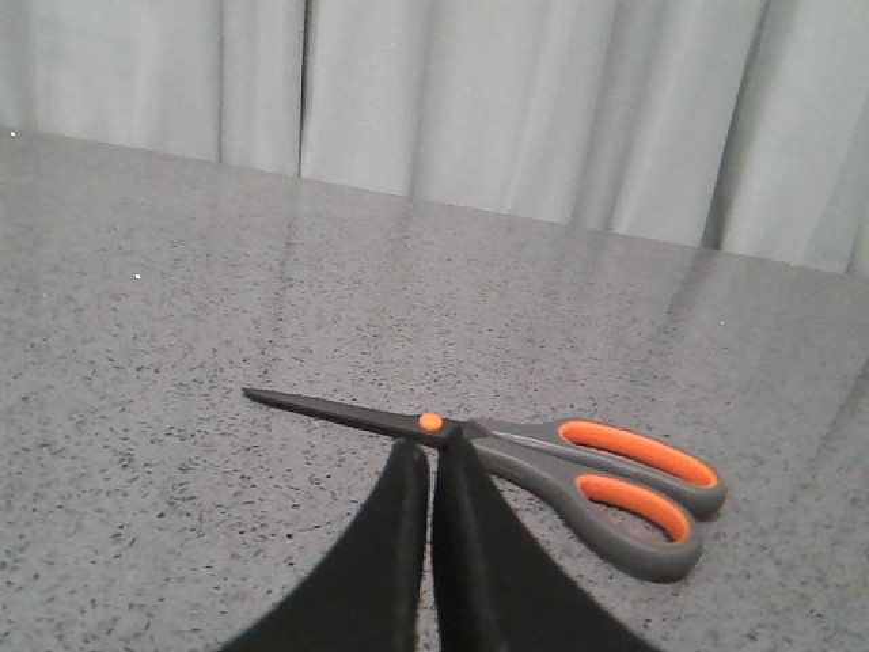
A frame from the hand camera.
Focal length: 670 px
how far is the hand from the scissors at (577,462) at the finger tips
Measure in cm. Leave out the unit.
17.5
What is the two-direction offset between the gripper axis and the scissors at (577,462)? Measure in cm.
6.1 to the right, then 8.8 down
